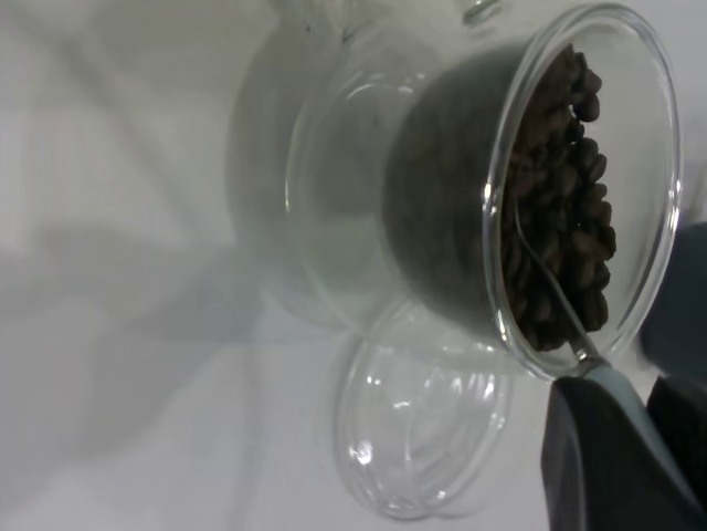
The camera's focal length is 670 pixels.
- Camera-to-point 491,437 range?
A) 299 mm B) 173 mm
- A) 299 mm
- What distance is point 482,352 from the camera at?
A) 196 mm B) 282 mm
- B) 282 mm
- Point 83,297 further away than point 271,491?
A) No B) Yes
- A) No
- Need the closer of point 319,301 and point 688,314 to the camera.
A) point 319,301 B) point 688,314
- A) point 319,301
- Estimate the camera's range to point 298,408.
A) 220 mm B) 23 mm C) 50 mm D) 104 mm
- A) 220 mm
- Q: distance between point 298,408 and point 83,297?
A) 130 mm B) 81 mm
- B) 81 mm
